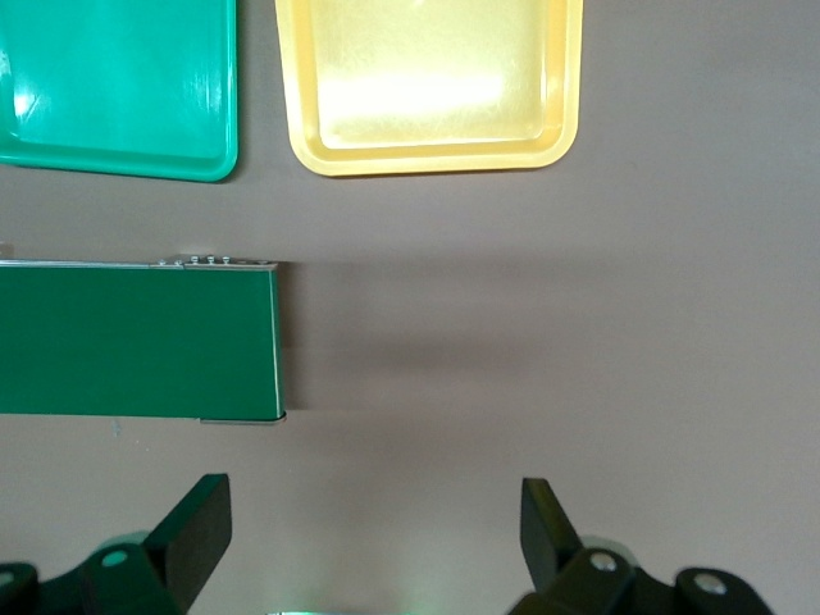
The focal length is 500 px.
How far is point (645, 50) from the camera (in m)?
0.455
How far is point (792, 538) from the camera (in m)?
0.594
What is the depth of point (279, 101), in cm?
47.2
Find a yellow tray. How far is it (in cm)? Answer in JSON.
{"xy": [402, 86], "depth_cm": 46.6}
